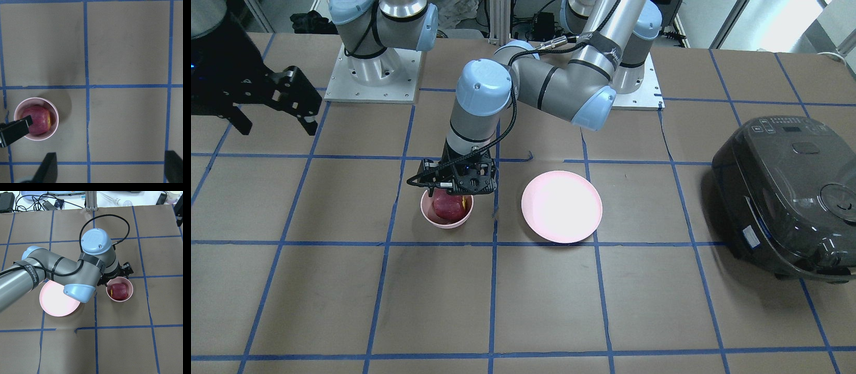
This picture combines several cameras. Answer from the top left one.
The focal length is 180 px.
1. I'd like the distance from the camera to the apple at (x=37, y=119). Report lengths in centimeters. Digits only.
46.5
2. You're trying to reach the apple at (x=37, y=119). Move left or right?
left
